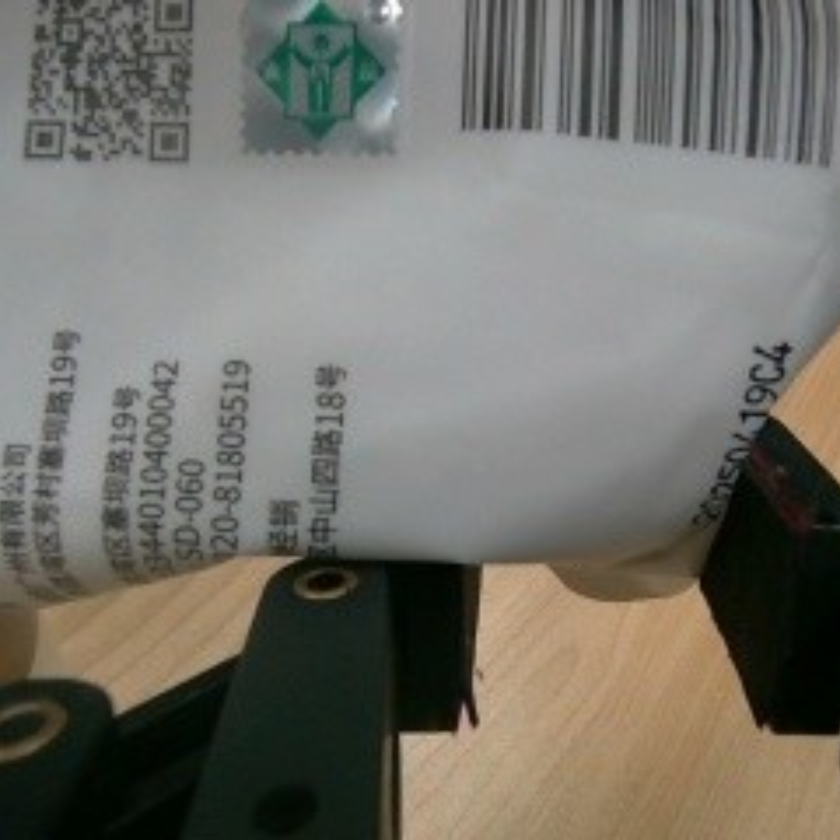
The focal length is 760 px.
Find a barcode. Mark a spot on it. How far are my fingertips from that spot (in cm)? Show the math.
Where the fingertips would meet: at (579, 471), depth ≈ 11.4 cm
Barcode: at (687, 75), depth ≈ 6.4 cm
Ahead = object depth - fingertip depth = 6.4 - 11.4 = -5.0 cm
Right of the fingertips ≈ 0.5 cm
Down from the fingertips ≈ -3.7 cm
Distance = √(ahead² + right² + down²) = √((-5.0)² + 0.5² + (-3.7)²) = 6.2 cm
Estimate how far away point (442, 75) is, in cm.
6.4
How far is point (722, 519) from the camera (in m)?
0.085
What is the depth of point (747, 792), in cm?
18.2
